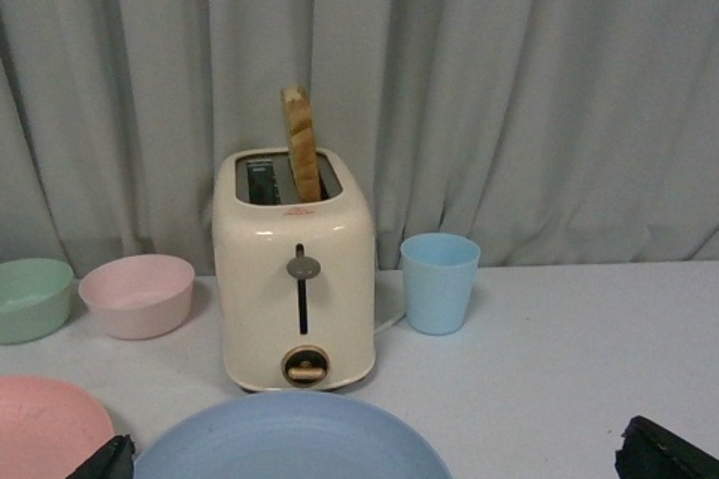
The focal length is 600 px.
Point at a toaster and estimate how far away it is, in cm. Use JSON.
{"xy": [294, 260], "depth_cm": 43.1}
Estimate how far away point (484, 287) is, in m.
0.679
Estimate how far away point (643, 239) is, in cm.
69.1
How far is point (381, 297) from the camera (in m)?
0.655
